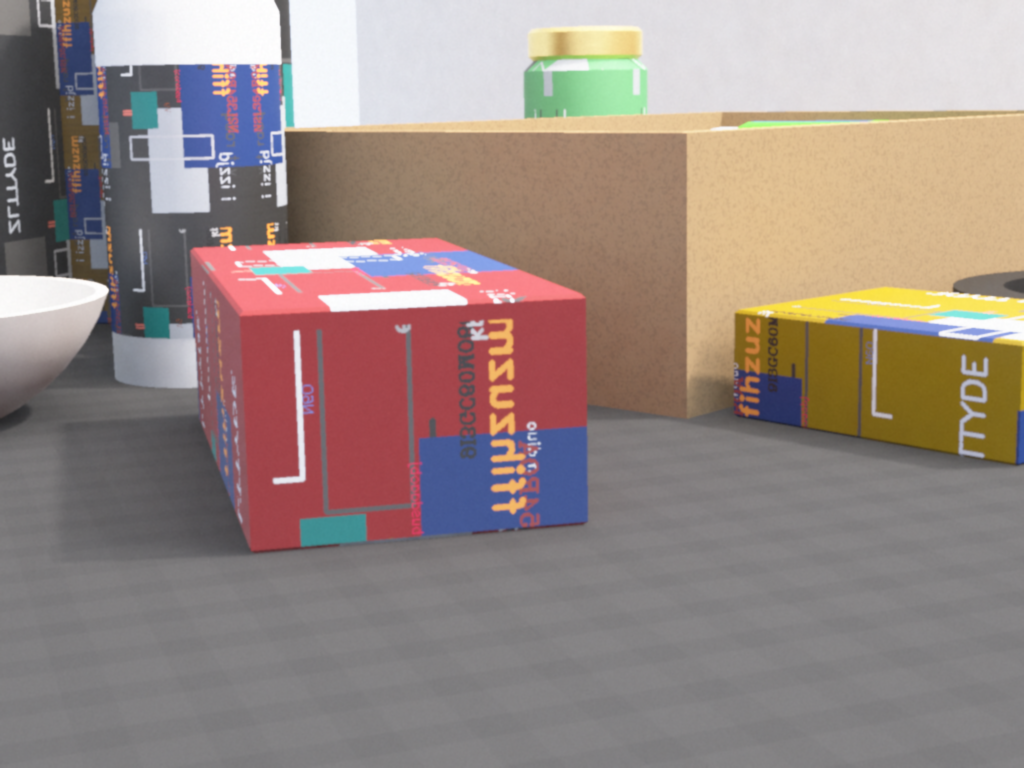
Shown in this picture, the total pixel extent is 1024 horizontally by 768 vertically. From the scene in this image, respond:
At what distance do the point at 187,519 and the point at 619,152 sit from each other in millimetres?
163

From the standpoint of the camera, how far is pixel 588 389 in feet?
1.49

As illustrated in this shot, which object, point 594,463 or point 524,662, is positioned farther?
point 594,463

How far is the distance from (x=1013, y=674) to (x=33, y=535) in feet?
0.63

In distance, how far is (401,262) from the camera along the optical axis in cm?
38.5

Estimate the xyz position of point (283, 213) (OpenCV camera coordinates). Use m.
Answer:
(-0.071, -0.053, 0.505)

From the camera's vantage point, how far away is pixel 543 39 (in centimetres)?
77.3

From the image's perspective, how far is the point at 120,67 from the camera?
479 millimetres

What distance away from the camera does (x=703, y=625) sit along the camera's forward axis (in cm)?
26.6

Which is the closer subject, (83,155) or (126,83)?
(126,83)

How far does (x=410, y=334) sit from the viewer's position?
31.2 cm

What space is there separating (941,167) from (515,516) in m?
0.26

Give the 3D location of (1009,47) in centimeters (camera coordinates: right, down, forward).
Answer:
(109.5, -74.1, 358.7)

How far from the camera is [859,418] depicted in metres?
0.40

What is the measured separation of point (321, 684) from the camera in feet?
0.80

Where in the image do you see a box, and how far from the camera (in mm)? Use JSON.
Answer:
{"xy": [889, 369], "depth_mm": 394}

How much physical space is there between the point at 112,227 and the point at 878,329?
0.771ft

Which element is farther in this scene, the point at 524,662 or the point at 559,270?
the point at 559,270
